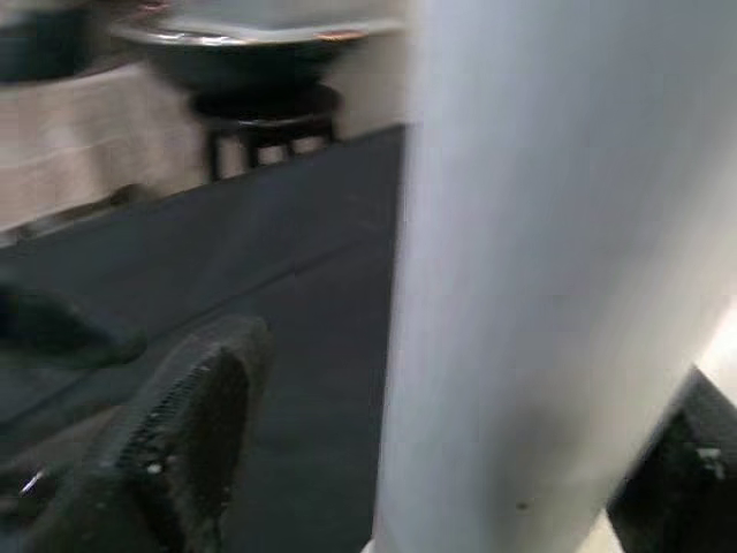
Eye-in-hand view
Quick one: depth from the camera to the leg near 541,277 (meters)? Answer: 0.048 meters
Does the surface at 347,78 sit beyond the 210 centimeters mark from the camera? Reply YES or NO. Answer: NO
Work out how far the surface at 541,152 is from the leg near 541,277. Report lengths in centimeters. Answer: 1.3 centimeters
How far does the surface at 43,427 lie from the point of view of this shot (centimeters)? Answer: 21.2 centimeters
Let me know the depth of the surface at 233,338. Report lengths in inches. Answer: 3.2 inches
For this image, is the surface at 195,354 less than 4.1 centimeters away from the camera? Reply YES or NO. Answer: NO
